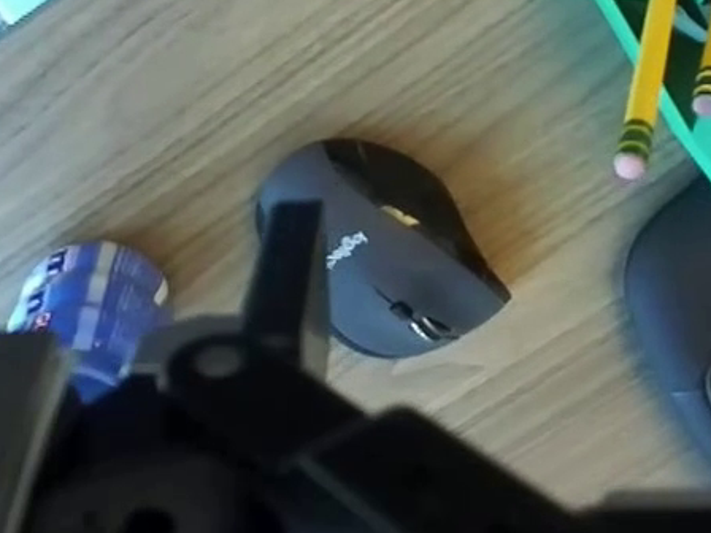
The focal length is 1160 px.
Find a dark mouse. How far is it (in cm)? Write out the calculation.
Location: (415, 291)
Edge pixels: (305, 146), (450, 341)
Span in the image = sqrt((450 - 305)^2 + (341 - 146)^2) = 243 px
Physical span: about 9.4 cm
Depth = focal length * physical span / span in the image = 1160 * 9.4 / 243 = 44.9 cm
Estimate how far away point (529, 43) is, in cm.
43.7
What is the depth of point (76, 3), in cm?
41.4
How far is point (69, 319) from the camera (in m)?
0.393
